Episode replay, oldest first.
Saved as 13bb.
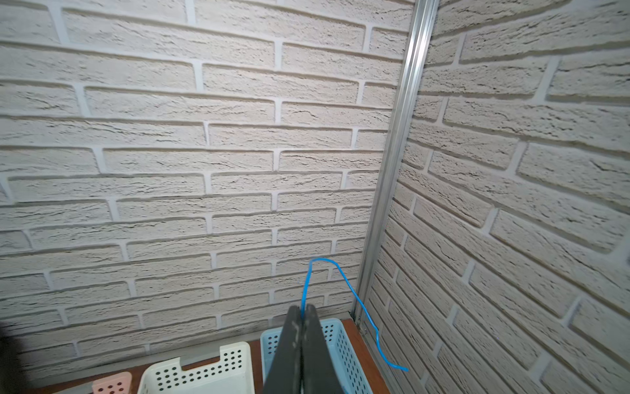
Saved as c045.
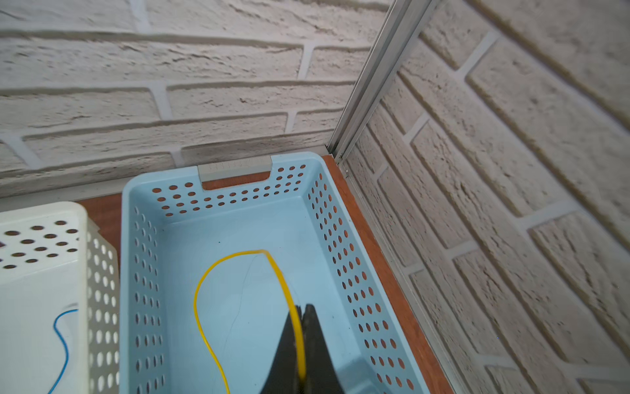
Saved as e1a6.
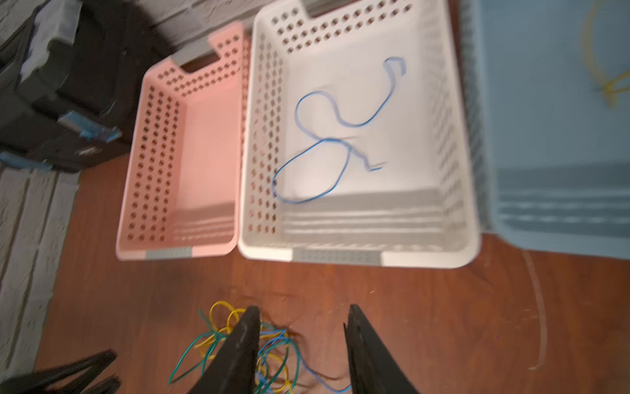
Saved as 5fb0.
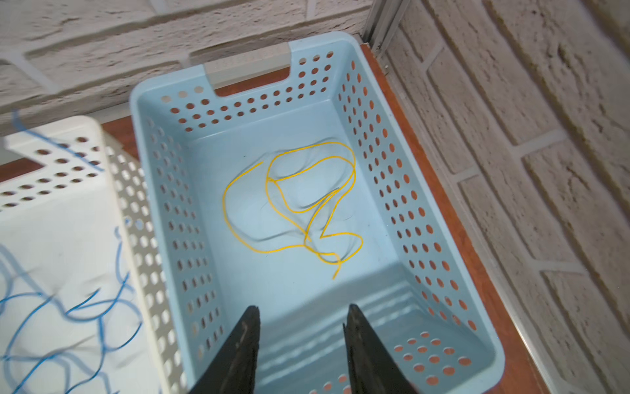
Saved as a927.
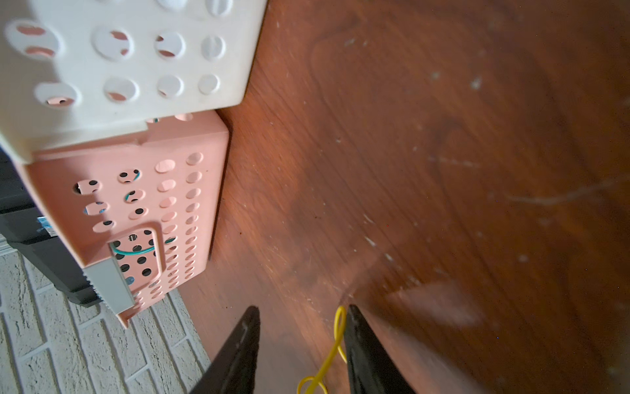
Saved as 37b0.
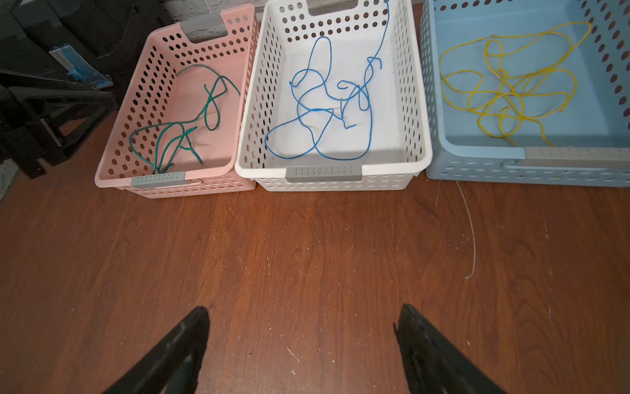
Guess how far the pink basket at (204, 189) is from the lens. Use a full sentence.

Along the camera's viewing axis, the pink basket at (204, 189) is 32.7 cm out.

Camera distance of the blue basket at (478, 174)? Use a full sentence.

The blue basket at (478, 174) lies at roughly 24.1 cm from the camera.

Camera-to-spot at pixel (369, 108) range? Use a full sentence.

In camera coordinates, the spot at pixel (369, 108) has a depth of 33.3 cm.

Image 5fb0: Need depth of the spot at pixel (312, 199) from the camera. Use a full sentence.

From where the picture was taken, the spot at pixel (312, 199) is about 25.6 cm away.

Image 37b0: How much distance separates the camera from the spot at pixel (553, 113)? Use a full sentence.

From the lens, the spot at pixel (553, 113) is about 27.7 cm away.

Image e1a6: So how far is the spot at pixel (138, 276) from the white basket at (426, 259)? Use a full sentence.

Between the spot at pixel (138, 276) and the white basket at (426, 259), the distance is 46.8 cm.

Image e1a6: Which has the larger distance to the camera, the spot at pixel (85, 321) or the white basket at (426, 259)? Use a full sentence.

Comparing the spot at pixel (85, 321) with the white basket at (426, 259), the object at greater depth is the spot at pixel (85, 321).

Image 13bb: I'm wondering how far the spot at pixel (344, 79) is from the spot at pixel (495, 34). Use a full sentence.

Taking depth into account, the spot at pixel (495, 34) and the spot at pixel (344, 79) are 24.1 cm apart.

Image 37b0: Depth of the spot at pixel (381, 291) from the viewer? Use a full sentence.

By my estimate, the spot at pixel (381, 291) is 25.5 cm from the camera.

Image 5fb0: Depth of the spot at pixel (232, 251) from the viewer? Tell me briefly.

The depth of the spot at pixel (232, 251) is 23.5 cm.

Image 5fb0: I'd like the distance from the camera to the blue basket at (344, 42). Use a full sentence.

The range from the camera to the blue basket at (344, 42) is 22.1 cm.

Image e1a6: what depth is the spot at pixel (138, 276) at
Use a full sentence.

The camera's distance to the spot at pixel (138, 276) comes out to 40.1 cm.

